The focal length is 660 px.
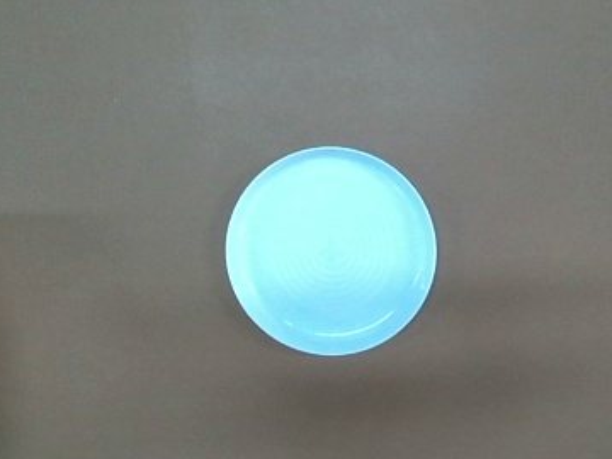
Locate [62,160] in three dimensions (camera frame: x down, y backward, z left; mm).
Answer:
(-58, -605, 211)

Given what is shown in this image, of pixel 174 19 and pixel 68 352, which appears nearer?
pixel 174 19

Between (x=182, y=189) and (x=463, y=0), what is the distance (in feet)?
0.95

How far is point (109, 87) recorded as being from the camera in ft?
1.95

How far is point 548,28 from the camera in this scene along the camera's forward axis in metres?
0.56

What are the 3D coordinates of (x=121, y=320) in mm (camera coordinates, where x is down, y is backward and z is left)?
(85, -618, 168)

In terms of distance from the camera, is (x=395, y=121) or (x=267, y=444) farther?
(x=267, y=444)

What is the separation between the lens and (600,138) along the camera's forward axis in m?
0.57

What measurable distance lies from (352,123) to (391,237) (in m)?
0.10

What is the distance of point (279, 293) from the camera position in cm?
59.8

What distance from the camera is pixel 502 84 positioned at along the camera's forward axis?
0.57 meters

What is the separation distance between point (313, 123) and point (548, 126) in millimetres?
205

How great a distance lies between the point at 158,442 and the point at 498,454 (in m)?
0.33

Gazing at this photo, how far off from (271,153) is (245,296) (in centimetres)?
12.8

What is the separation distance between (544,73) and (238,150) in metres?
0.27

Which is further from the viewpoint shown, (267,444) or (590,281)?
(267,444)

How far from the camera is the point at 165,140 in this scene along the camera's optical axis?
0.60 meters

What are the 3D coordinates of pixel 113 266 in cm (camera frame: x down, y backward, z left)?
(3.4, -61.3, 17.3)

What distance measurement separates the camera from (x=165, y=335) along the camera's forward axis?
61.7 centimetres

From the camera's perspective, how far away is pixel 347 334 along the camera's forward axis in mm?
596

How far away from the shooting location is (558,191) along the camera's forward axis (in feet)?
1.89
